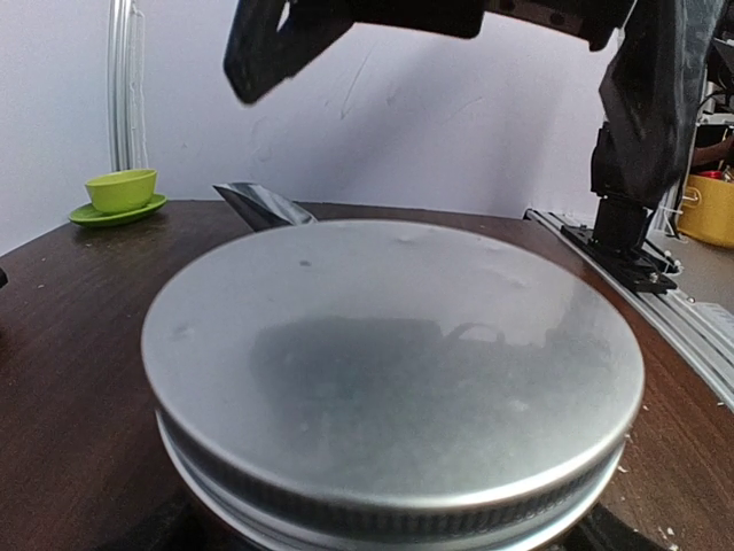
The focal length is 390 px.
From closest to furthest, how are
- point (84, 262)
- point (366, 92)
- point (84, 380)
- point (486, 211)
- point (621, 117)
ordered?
point (621, 117) → point (84, 380) → point (84, 262) → point (366, 92) → point (486, 211)

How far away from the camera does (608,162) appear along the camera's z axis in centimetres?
34.9

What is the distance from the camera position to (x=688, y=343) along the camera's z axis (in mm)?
239

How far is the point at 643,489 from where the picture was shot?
127 millimetres

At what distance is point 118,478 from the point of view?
0.396 ft

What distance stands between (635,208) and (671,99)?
38.4 cm

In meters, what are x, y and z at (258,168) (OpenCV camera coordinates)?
(-0.197, -0.198, 0.602)

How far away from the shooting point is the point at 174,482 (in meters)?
0.125

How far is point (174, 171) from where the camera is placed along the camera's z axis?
1.998 ft

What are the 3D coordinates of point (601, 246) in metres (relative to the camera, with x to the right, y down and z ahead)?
(0.265, -0.048, 0.401)

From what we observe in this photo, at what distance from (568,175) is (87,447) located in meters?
0.687

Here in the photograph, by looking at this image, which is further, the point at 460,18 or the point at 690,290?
the point at 690,290

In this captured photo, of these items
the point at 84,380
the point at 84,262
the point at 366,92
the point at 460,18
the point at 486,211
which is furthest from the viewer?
the point at 486,211

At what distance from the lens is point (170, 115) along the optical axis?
565 millimetres

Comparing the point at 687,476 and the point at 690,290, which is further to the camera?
the point at 690,290

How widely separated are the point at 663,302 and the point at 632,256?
8.6 cm

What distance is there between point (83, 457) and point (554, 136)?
2.226 ft

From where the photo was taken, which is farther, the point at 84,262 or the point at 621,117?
the point at 84,262

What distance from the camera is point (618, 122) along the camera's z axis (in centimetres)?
9.1

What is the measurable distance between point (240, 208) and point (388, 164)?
0.313 m

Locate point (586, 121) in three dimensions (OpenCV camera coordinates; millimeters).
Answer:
(347, -274, 535)

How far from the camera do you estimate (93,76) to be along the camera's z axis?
0.460 m

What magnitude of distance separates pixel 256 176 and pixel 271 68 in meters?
0.566
